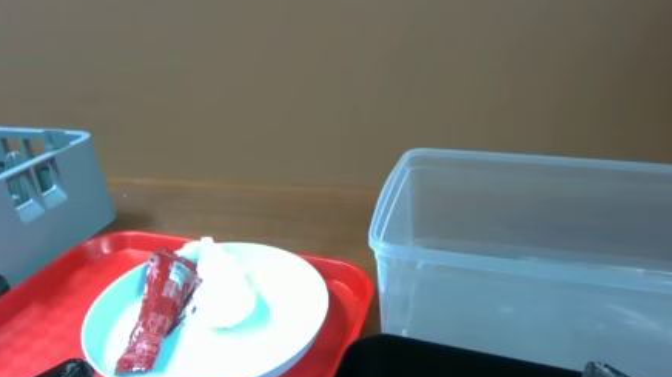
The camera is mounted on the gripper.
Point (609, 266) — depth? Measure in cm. Looks like 44.6 centimetres.
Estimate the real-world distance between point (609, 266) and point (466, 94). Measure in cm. roughly 24.0 centimetres
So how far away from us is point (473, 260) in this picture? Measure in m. 0.288 metres or so.
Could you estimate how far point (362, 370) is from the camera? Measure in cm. Somewhere near 32.0 centimetres.
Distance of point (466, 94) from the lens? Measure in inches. About 22.6 inches from the camera.
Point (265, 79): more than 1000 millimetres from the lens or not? no
